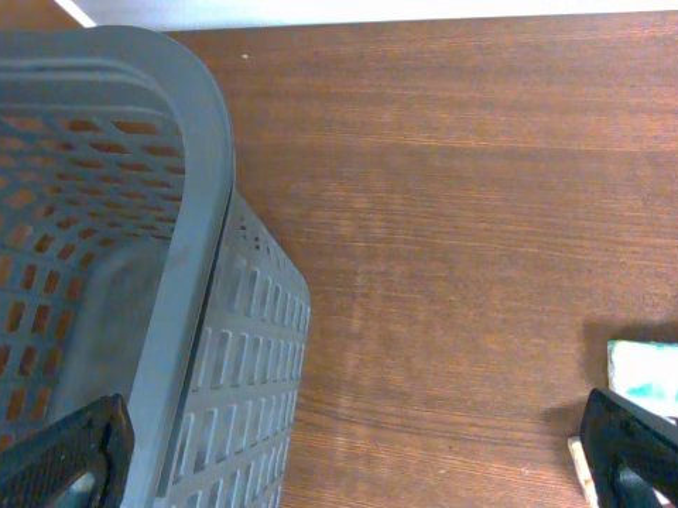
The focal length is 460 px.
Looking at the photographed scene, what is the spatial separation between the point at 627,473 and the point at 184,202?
14.4 cm

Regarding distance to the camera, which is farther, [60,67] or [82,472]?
[60,67]

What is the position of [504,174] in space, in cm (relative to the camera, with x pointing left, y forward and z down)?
(-15.7, 42.6, -7.5)

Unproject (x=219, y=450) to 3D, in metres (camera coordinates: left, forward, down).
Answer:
(0.060, 0.232, 0.099)

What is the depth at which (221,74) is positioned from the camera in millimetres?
538

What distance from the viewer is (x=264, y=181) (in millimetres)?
487

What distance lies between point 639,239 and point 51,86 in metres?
0.429

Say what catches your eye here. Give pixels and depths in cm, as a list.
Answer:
- basket [197,184]: 16.0 cm

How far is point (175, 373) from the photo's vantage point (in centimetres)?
14.8

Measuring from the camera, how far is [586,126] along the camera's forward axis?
1.370 ft

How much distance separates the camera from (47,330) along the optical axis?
1.370ft

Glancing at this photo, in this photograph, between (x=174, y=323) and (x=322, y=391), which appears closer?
(x=174, y=323)

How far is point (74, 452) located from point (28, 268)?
37.8 cm

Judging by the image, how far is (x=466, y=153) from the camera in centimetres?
44.1

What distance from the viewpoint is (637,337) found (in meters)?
0.364

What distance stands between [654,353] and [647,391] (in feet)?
0.096

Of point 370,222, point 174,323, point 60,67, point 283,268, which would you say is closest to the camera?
point 174,323

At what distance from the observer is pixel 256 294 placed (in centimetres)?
26.0
